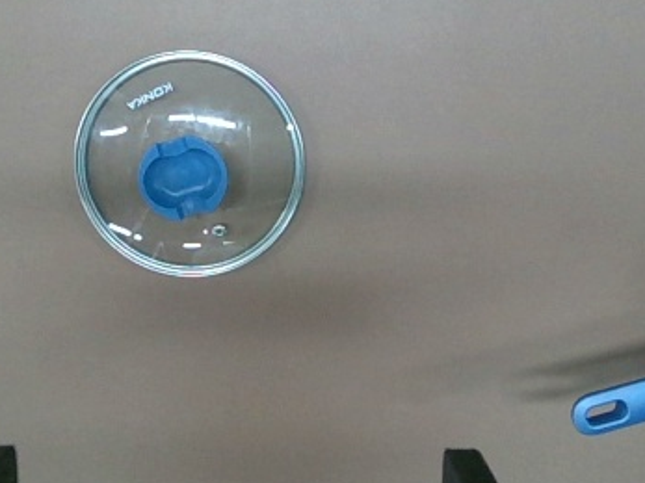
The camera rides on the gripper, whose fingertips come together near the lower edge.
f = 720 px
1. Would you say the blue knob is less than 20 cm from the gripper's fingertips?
no
